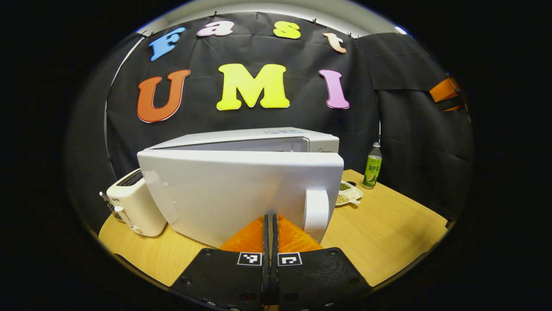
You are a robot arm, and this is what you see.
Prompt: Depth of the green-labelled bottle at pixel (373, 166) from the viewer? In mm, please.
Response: 401 mm

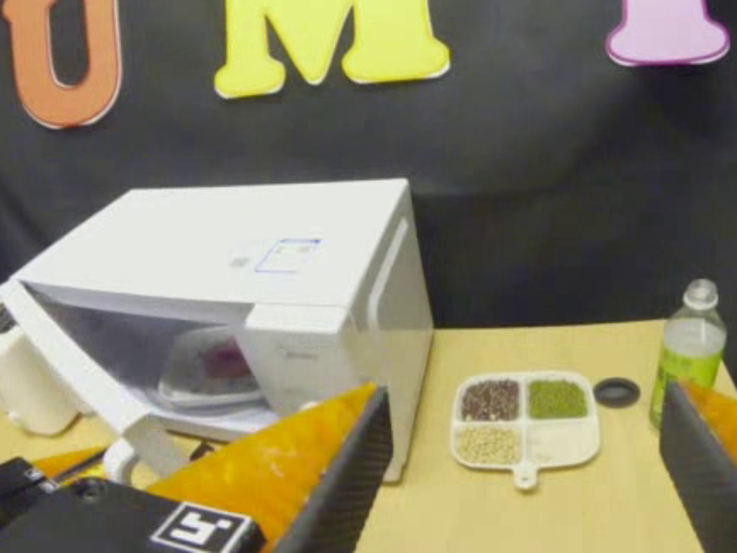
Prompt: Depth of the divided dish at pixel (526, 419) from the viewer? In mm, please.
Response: 576 mm

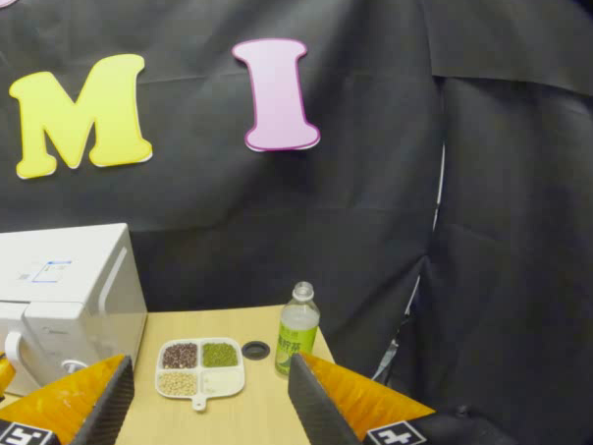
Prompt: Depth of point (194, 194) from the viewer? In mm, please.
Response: 686 mm

